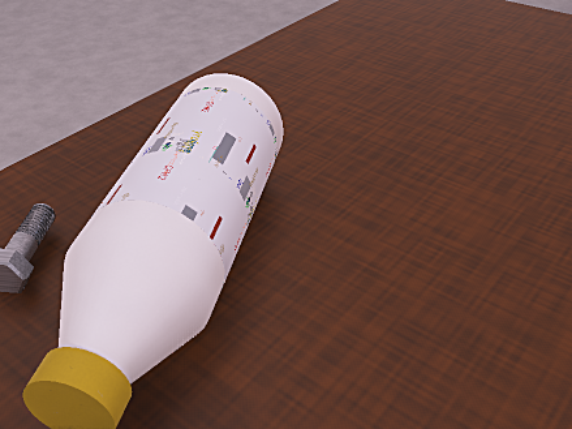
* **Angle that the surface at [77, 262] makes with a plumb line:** 46°
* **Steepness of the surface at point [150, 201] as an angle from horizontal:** 5°
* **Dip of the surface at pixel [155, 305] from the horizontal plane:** 54°
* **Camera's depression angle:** 38°
